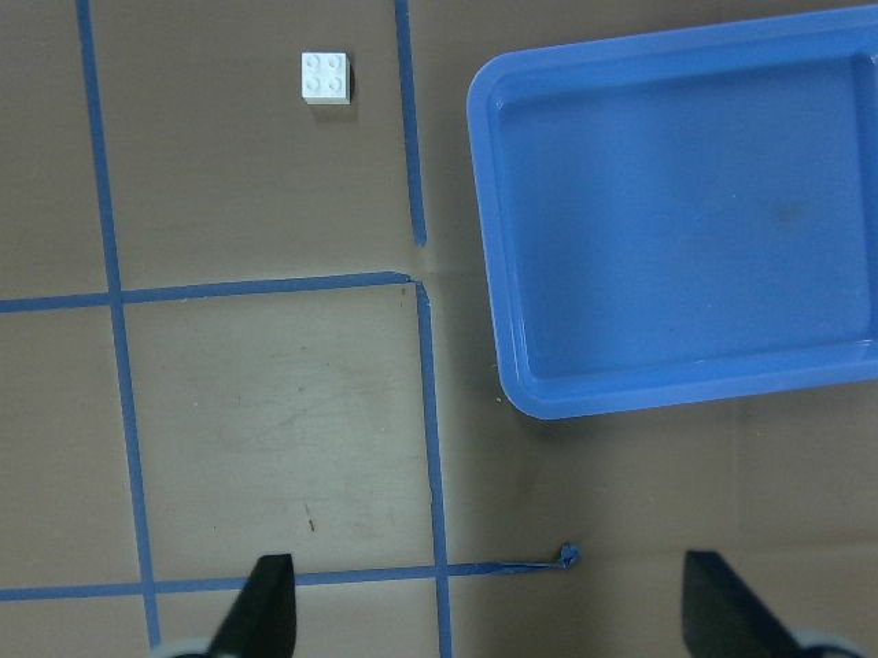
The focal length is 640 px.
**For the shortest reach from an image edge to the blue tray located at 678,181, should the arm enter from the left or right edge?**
right

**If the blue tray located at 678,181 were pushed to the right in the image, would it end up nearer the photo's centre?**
no

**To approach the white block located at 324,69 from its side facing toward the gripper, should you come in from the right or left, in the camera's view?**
right

